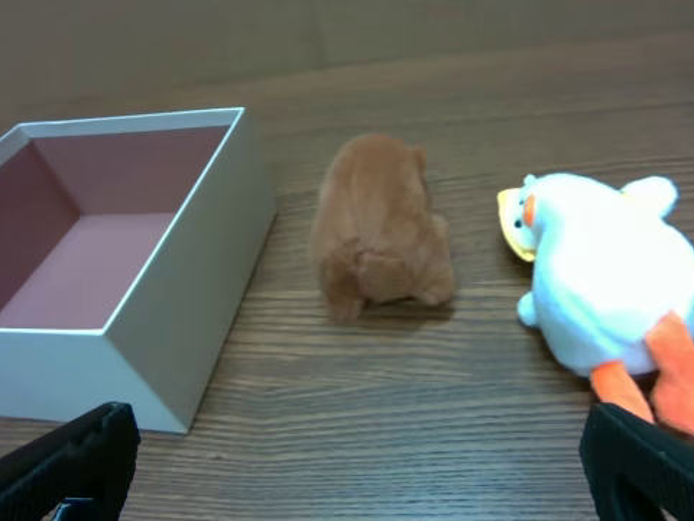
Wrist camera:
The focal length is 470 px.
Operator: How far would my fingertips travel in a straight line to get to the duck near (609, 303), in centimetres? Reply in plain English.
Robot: The distance from the fingertips to the duck near (609, 303) is 16.2 centimetres.
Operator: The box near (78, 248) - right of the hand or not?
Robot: No
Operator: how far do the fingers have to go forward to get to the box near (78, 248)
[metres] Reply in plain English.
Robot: Along the gripper's pointing direction, the box near (78, 248) lies ahead of the fingertips by 0.283 metres.
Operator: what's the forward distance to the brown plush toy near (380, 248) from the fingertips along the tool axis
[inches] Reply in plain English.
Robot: Moving straight along its axis, the tool tip reaches the level of the brown plush toy near (380, 248) after 6.5 inches.
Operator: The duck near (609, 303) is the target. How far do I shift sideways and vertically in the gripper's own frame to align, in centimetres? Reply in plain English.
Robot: The in-plane displacement from the gripper axis to the duck near (609, 303) amounts to 11.4 centimetres right and 3.3 centimetres down.
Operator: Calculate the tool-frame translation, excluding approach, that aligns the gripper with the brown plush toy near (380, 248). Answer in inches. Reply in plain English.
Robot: To line the gripper up with the brown plush toy near (380, 248) in its own frame, it should move 0.6 inches right and 1.2 inches down.
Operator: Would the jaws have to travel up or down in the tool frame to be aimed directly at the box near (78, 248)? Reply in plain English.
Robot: To aim directly at the box near (78, 248), the end effector must shift, in its own frame, down.
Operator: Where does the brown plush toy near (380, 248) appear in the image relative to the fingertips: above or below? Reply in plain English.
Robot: The brown plush toy near (380, 248) appears above the fingertips in the image.
